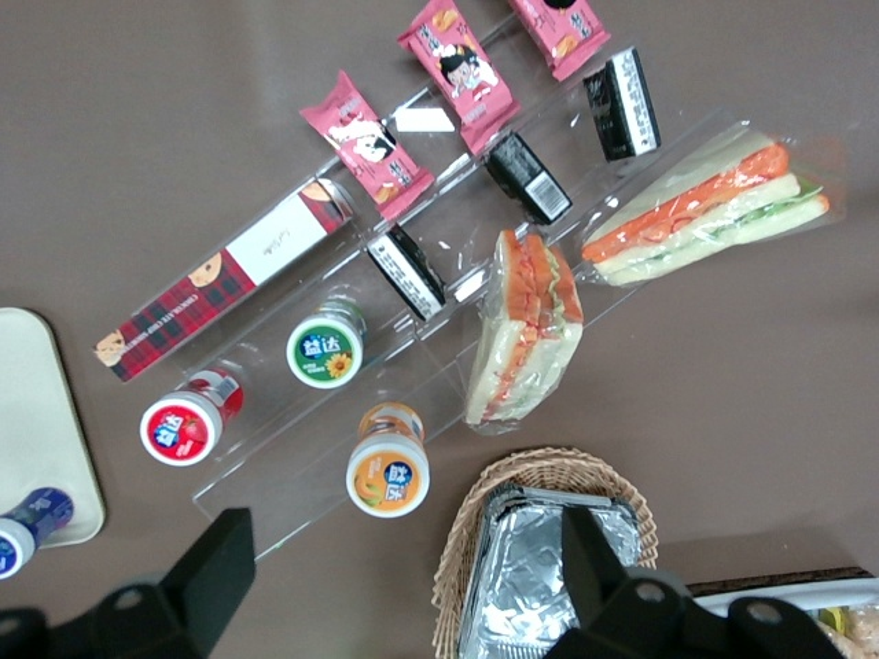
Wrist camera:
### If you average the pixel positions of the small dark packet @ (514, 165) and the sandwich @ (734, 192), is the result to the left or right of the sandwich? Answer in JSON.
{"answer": "left"}

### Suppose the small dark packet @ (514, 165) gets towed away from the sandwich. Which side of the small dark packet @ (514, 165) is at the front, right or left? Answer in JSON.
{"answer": "left"}

